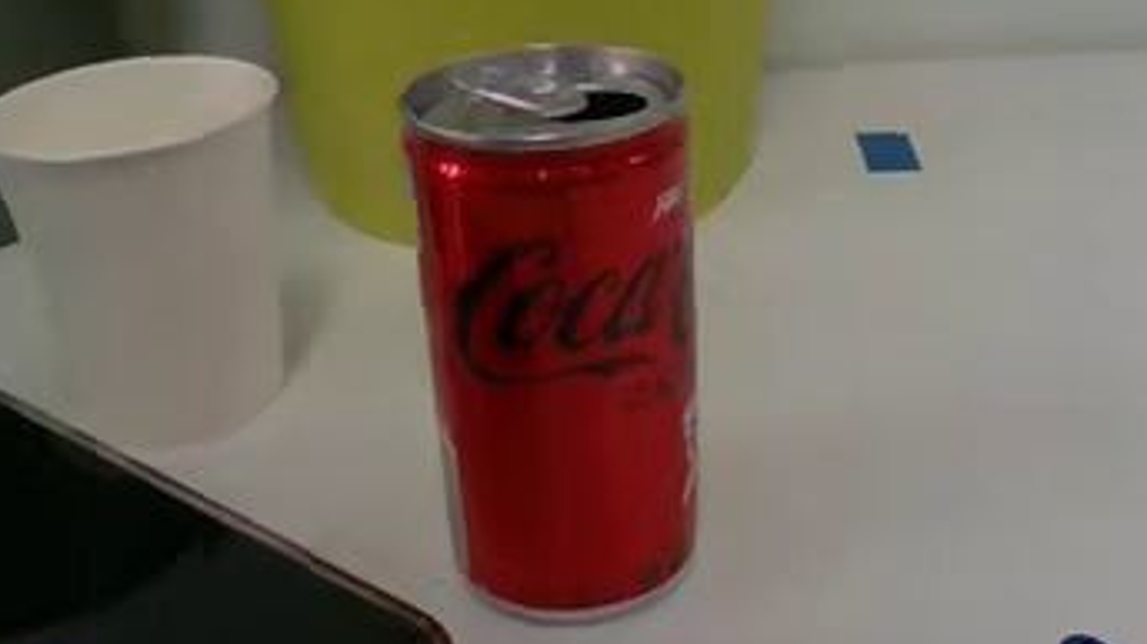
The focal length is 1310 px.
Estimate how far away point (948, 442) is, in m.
0.314
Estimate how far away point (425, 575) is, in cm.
28.2
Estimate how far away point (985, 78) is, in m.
0.545
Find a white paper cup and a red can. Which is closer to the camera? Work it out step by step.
White paper cup: at (145, 221), depth ≈ 29.6 cm
Red can: at (558, 228), depth ≈ 21.9 cm
Depths: 21.9 < 29.6
Closer to the camera: red can
